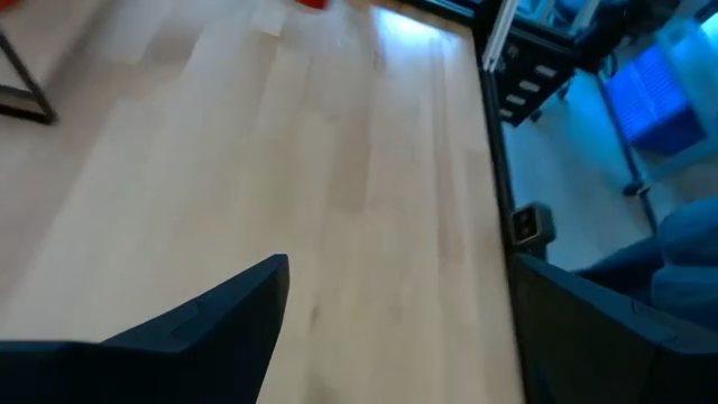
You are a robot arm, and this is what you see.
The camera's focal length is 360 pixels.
Right or left: which way to slide the gripper toward the black frame rail at (26, 106)?
left

How far into the scene is the black frame rail at (26, 106), counting from the camera? [cm] Digits only.
33.1

Should the gripper go up or down in the onboard camera view so it's aimed squarely at the black frame rail at (26, 106)?
up

